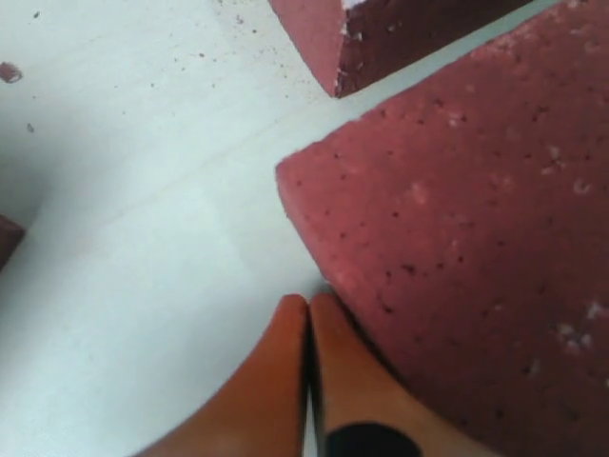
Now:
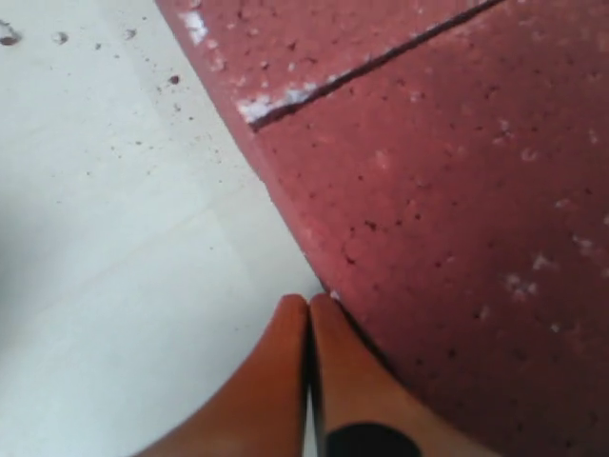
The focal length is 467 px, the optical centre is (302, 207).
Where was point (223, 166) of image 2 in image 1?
[288, 80]
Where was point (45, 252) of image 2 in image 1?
[111, 163]
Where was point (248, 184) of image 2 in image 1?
[315, 99]
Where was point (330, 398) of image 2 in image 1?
on the gripper
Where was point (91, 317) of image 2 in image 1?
[161, 227]
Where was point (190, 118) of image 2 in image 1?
[254, 31]
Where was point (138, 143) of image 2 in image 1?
[201, 55]
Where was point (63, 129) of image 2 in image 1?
[123, 38]
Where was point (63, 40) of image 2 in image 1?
out of view
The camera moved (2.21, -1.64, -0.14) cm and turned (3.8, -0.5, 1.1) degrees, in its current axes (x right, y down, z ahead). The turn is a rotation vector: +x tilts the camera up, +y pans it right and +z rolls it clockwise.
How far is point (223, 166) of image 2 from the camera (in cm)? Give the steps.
Same point in image 1: (288, 80)
Lens distortion: small
Corrected for the turn = (288, 80) rotated by (-3.8, 0.5, -1.1) degrees = (290, 113)
Shift in x = 290 - 223 = 67 px
Pixels from centre = 290 - 302 = -12 px
Depth = (focal length × move right - pixels from centre × move ahead) / shift = (467 × 2.21 - (-12) × (-0.14)) / 67 = (1032.07 - 1.68) / 67 = 1030.39 / 67 = 15.4 cm
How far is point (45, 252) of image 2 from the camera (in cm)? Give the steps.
Same point in image 1: (111, 163)
Lens distortion: small
Corrected for the turn = (111, 163) rotated by (-3.8, 0.5, -1.1) degrees = (116, 198)
Shift in x = 116 - 45 = 71 px
Pixels from centre = 116 - 302 = -186 px
Depth = (focal length × move right - pixels from centre × move ahead) / shift = (467 × 2.21 - (-186) × (-0.14)) / 71 = (1032.07 - 26.04) / 71 = 1006.03 / 71 = 14.2 cm
